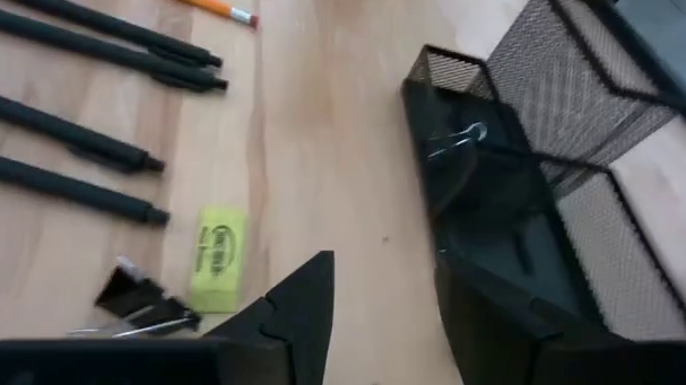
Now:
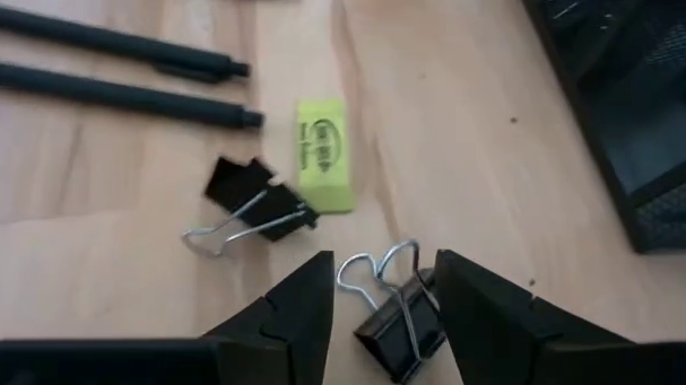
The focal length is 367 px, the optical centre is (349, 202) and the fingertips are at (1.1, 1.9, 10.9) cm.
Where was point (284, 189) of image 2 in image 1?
[173, 301]
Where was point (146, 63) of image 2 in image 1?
[60, 142]
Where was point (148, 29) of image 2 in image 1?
[70, 109]
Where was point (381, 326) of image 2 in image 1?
out of view
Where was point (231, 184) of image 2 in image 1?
[122, 297]
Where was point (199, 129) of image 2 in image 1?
[103, 217]
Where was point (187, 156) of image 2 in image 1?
[88, 244]
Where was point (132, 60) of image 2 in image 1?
[46, 136]
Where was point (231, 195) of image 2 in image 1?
[122, 306]
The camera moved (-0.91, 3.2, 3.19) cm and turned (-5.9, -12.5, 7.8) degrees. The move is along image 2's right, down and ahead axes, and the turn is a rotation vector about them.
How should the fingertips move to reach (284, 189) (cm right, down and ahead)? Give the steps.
Match in image 1: (173, 301)
Lens distortion: small
With the camera's turn undone = (173, 301) rotated by (5.9, 12.5, -7.8) degrees = (277, 272)
Parallax in y = 272 - 189 = 83 px
Pixels from centre = 272 - 202 = 70 px
Depth = (focal length × move down - pixels from centre × move ahead) / parallax = (367 × 3.2 - 70 × 3.19) / 83 = (1174.4 - 223.3) / 83 = 951.1 / 83 = 11.5 cm
Right of the camera = (x - centre x) × depth / focal length = (284 - 349) × 11.5 / 367 = -2.0 cm
Down from the camera = (y - centre y) × depth / focal length = (189 - 202) × 11.5 / 367 = -0.4 cm
From the fingertips = (right, down, depth) - fingertips = (-2.0, -0.4, 11.5) - (1.1, 1.9, 10.9) = (-3.1, -2.3, 0.6) cm
Between the fingers? no
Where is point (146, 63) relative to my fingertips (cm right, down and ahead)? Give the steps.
Match in image 1: (60, 142)
Lens distortion: small
With the camera's turn undone = (60, 142) rotated by (5.9, 12.5, -7.8) degrees = (162, 143)
Parallax in y = 143 - 63 = 80 px
Pixels from centre = 143 - 202 = -59 px
Depth = (focal length × move down - pixels from centre × move ahead) / parallax = (367 × 3.2 - (-59) × 3.19) / 80 = (1174.4 - (-188.21)) / 80 = 1362.61 / 80 = 17.0 cm
Right of the camera = (x - centre x) × depth / focal length = (146 - 349) × 17.0 / 367 = -9.4 cm
Down from the camera = (y - centre y) × depth / focal length = (63 - 202) × 17.0 / 367 = -6.4 cm
From the fingertips = (right, down, depth) - fingertips = (-9.4, -6.4, 17.0) - (1.1, 1.9, 10.9) = (-10.5, -8.3, 6.1) cm
Between the fingers? no
